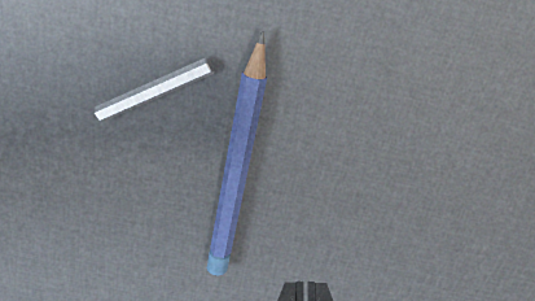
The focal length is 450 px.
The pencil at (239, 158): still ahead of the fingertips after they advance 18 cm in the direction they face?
No

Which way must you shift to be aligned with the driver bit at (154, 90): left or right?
Left

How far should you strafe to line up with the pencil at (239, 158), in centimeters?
Left: 3 cm

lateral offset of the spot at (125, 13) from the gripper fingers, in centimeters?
Left: 7 cm

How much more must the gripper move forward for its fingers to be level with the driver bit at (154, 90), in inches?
Approximately 3 in

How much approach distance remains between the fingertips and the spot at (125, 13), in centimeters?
Approximately 9 cm

